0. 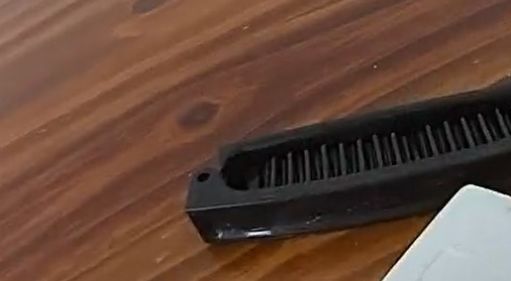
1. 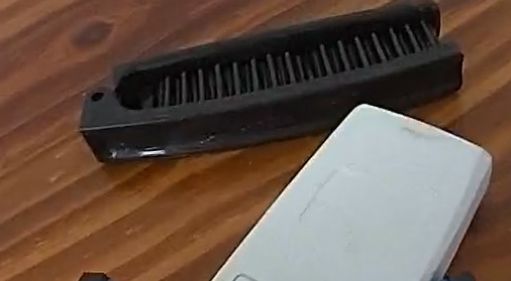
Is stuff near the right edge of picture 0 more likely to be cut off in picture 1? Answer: no
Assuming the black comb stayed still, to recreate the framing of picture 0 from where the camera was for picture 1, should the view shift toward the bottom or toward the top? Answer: toward the top
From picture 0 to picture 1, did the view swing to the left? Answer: no
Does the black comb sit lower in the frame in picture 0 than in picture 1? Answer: yes
